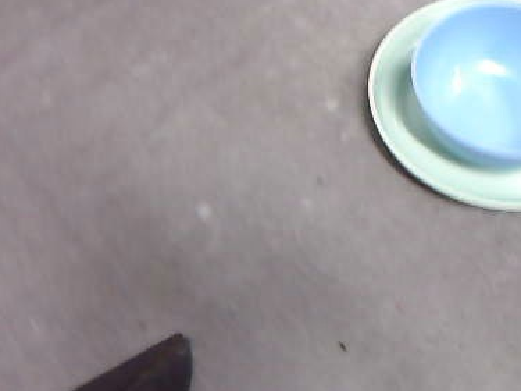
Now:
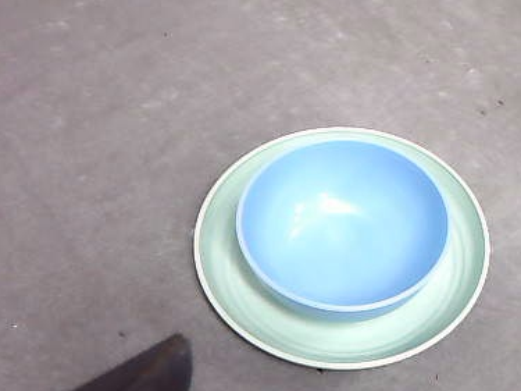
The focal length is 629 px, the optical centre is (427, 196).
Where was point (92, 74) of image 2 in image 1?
[74, 40]
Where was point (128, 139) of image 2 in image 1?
[122, 113]
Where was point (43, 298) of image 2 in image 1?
[60, 296]
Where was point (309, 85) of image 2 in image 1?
[305, 32]
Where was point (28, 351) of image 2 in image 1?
[53, 353]
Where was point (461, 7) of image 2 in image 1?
out of view
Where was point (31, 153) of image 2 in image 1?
[24, 138]
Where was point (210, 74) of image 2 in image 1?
[198, 28]
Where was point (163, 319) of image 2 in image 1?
[182, 308]
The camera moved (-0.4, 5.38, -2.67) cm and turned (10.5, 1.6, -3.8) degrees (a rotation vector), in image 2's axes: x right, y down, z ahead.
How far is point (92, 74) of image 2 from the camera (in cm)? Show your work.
Same point in image 1: (74, 40)
Lens distortion: small
Without the rotation = (74, 40) rotated by (-10.5, -1.6, 3.8) degrees = (69, 134)
Parallax in y = 134 − 74 = 60 px
Pixels from centre = 134 − 196 = -62 px
Depth = (focal length × move down − pixels from centre × move ahead) / parallax = (629 × 5.38 − (-62) × (-2.67)) / 60 = (3384.02 − 165.54) / 60 = 3218.48 / 60 = 53.6 cm
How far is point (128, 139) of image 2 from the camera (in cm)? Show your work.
Same point in image 1: (122, 113)
Lens distortion: small
Without the rotation = (122, 113) rotated by (-10.5, -1.6, 3.8) degrees = (106, 208)
Parallax in y = 208 − 139 = 69 px
Pixels from centre = 208 − 196 = 12 px
Depth = (focal length × move down − pixels from centre × move ahead) / parallax = (629 × 5.38 − 12 × (-2.67)) / 69 = (3384.02 − (-32.04)) / 69 = 3416.06 / 69 = 49.5 cm
